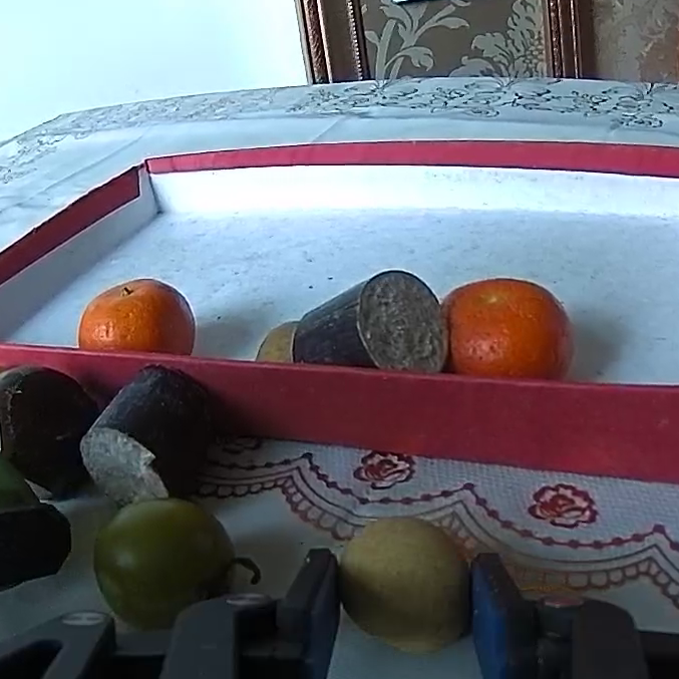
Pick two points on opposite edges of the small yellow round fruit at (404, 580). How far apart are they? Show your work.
Actual size ≈ 2.5 cm
Opposite edges: (404, 518), (404, 650)
Size in the image = 650 - 518 = 132 px
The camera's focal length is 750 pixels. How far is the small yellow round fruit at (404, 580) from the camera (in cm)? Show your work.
Distance = focal length · actual size / size in the image = 750 · 2.5 / 132 = 14.2 cm
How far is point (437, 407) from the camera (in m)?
0.20
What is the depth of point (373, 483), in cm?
21.1
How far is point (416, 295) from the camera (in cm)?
21.2
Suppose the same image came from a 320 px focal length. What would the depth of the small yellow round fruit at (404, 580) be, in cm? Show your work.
Distance = focal length · actual size / size in the image = 320 · 2.5 / 132 = 6.1 cm
